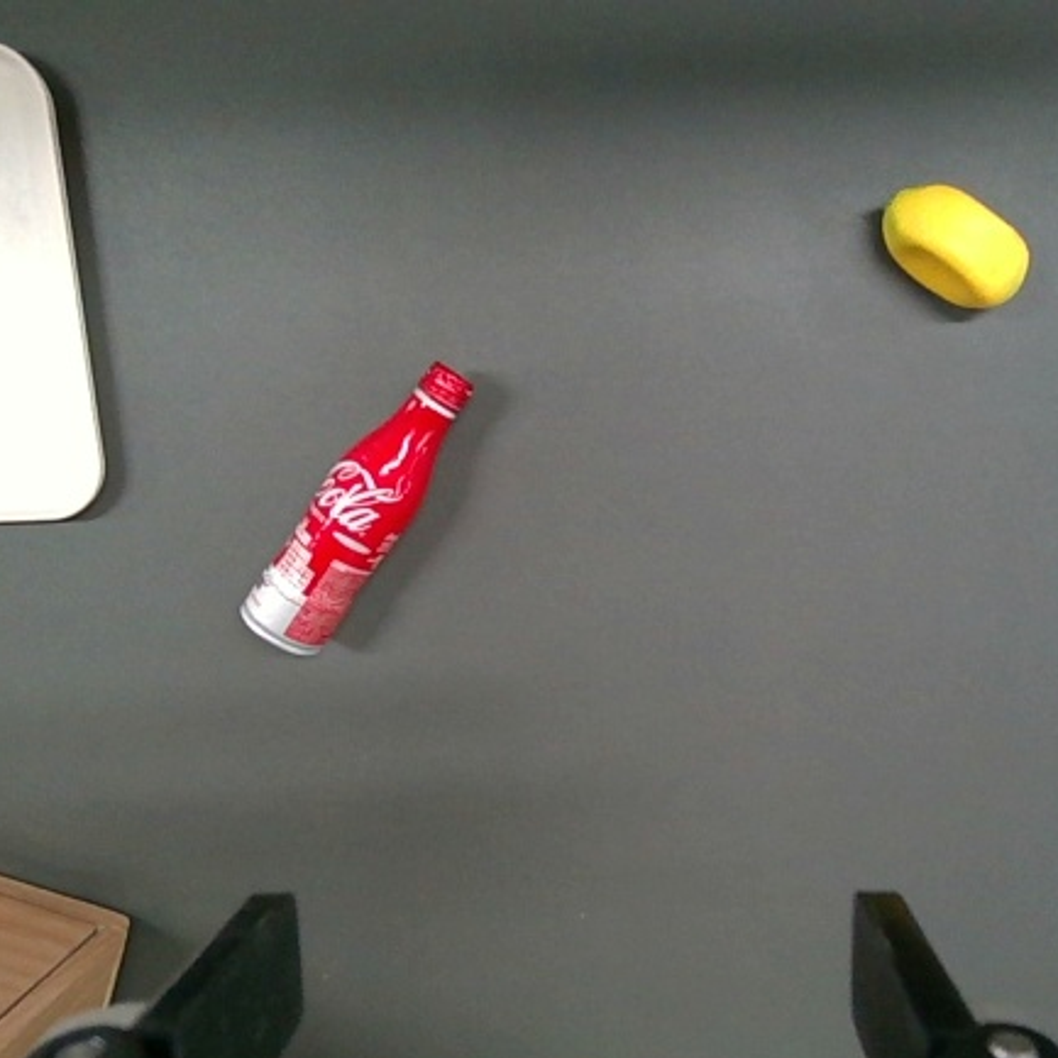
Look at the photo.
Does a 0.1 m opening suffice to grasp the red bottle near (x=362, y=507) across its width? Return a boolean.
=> true
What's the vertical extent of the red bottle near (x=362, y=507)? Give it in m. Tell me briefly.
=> Its top is 0.057 m up.
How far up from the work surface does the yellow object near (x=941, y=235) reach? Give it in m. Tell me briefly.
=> It's 0.055 m tall.
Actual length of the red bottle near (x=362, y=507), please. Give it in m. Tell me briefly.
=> Roughly 0.186 m.
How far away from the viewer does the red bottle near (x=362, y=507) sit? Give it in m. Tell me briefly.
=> Roughly 0.525 m from the viewpoint.
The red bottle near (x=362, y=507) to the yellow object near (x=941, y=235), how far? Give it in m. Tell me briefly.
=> Close to 0.347 m.
